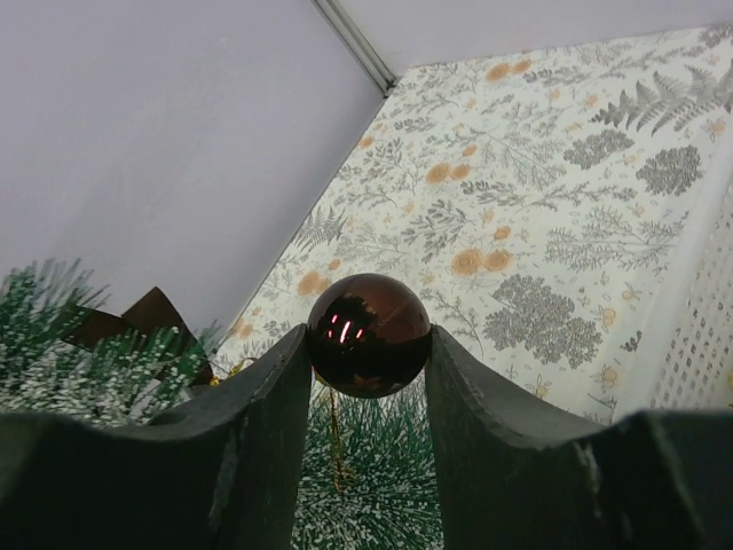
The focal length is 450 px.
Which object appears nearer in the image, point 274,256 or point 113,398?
point 113,398

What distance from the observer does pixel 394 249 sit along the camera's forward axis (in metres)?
0.642

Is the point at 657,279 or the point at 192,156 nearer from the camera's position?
the point at 657,279

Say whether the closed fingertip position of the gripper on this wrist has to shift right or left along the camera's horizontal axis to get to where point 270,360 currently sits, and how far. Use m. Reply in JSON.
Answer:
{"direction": "left", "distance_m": 0.022}

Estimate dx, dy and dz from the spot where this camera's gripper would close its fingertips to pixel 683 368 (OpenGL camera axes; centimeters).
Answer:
(21.3, -4.0, -15.1)

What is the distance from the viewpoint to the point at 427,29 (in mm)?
768

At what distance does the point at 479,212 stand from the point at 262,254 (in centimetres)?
47.0

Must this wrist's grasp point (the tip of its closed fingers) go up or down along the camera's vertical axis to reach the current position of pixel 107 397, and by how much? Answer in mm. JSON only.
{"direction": "down", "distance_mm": 18}

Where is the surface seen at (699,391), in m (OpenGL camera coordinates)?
(0.232, -0.079, -0.313)

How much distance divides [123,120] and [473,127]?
0.536 metres

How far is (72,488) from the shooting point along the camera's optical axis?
0.031 meters

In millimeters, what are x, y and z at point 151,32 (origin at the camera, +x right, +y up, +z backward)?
(-334, 377, -676)

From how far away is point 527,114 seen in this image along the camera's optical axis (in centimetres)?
62.0

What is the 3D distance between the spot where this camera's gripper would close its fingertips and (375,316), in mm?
28

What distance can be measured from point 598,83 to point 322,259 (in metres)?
0.462

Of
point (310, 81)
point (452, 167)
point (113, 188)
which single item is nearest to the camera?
point (452, 167)

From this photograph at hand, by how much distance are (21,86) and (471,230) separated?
0.635 m

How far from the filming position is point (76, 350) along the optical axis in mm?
148

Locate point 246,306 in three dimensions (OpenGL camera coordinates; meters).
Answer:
(-0.228, -0.049, -0.825)

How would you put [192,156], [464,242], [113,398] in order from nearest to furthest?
[113,398]
[464,242]
[192,156]

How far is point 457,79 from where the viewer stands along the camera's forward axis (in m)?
0.768

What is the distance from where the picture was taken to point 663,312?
0.957ft

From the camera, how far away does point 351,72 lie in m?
0.901

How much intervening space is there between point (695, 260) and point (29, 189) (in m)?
0.792

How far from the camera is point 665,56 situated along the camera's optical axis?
52.8 centimetres

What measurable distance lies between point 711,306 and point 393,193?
0.473 meters

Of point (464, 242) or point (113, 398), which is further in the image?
point (464, 242)
